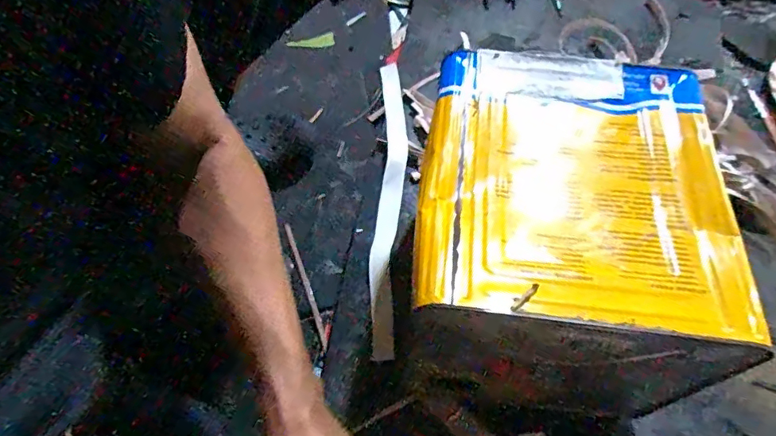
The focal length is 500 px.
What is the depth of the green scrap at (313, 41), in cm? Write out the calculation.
Edges: (286, 45), (334, 34)
Actual size ≈ 7.9 cm
Size in the image = √((334 - 286)² + (45 - 34)²) = 49 px
Distance = focal length × actual size / size in the image = 500 × 7.9 / 49 = 80.6 cm
